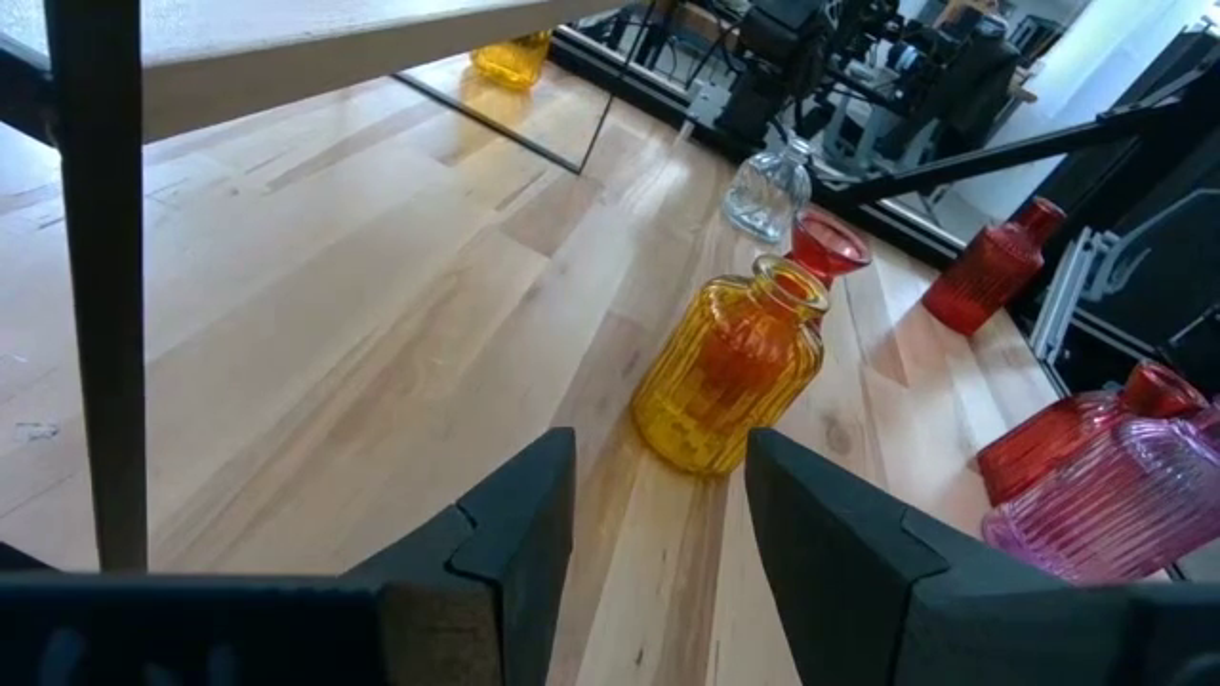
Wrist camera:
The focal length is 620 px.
From the red vase seen at column 997, row 265 to the amber vase seen at column 738, row 363: what is the 3D move in camera-relative left/right, up/down and forward/back? Use millimeters.
Answer:
left 287; down 78; back 290
Is the red vase seen at column 997, row 265 wider than 140 mm across?
Answer:
No
Is the amber vase seen at column 738, row 363 thinner than 100 mm in width?
Answer:
Yes
